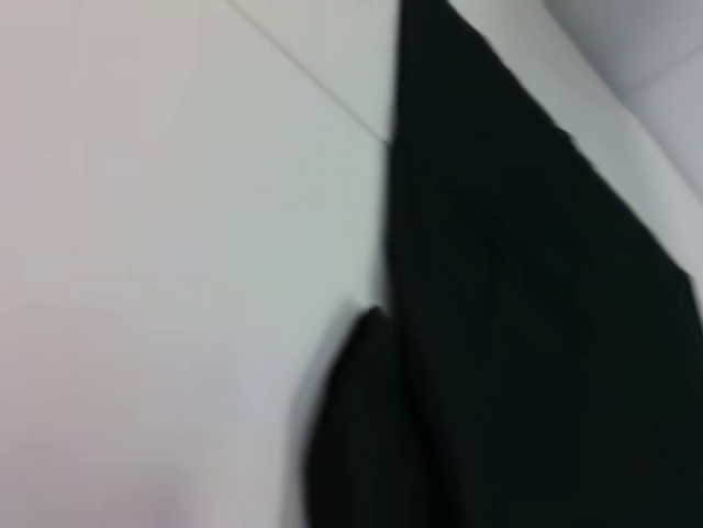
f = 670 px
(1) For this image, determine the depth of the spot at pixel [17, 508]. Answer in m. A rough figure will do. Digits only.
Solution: 0.17
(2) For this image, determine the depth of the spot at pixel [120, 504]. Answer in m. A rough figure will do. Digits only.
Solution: 0.19
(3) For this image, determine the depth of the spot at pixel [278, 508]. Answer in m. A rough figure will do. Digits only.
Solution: 0.22
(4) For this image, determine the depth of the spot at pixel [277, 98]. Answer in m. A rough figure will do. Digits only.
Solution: 0.34
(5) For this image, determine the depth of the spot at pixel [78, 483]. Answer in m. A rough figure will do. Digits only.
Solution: 0.18
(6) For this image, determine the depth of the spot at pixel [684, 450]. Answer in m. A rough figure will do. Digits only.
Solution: 0.52
